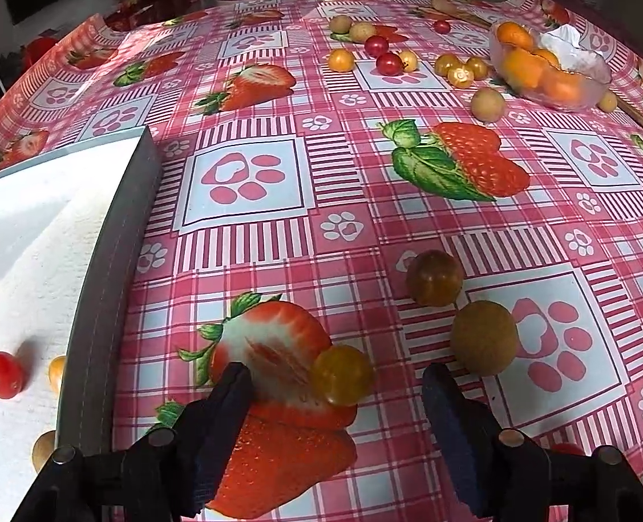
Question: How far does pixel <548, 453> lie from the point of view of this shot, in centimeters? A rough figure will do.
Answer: Roughly 6 cm from the viewpoint.

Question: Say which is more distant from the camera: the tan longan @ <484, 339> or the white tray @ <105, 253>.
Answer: The white tray is further.

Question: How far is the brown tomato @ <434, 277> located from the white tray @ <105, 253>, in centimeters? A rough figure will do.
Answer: Estimated: 13 cm.

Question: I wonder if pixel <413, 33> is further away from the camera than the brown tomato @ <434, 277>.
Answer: yes

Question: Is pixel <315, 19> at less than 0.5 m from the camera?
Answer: yes

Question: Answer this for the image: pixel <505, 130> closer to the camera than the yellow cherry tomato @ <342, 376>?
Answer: no

